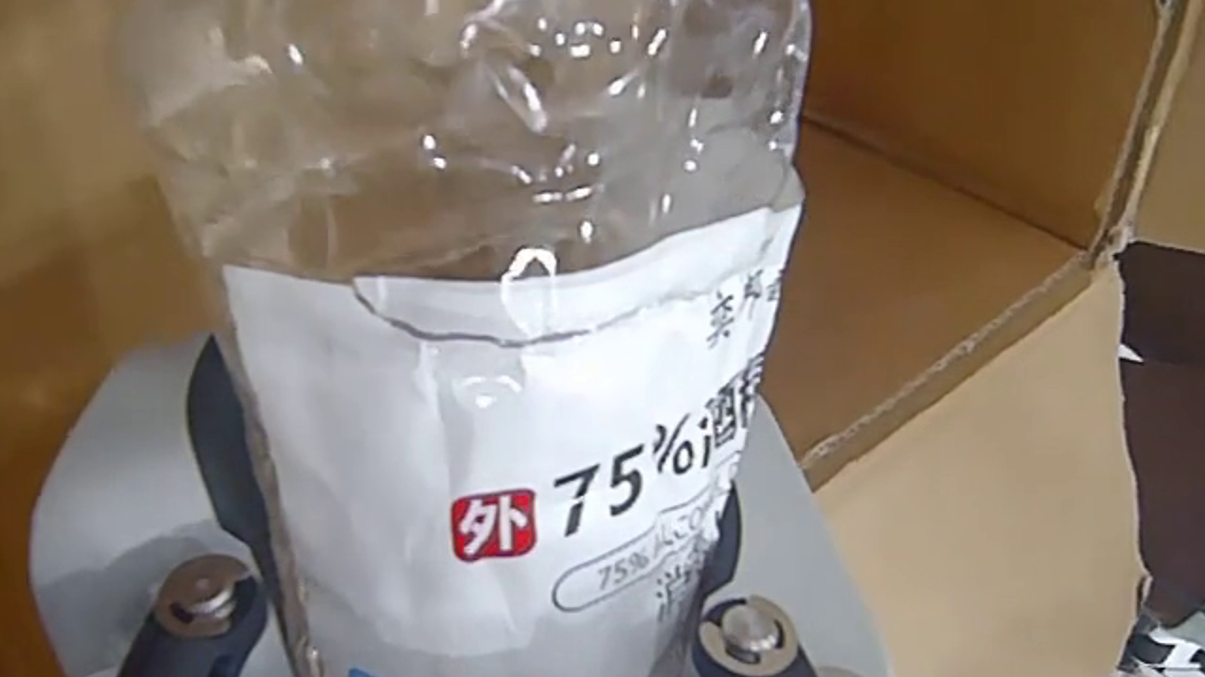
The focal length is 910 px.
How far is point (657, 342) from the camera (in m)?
0.075
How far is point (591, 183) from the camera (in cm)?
6.8
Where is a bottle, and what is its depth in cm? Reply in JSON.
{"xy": [470, 34], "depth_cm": 6.5}
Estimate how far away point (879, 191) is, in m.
0.243
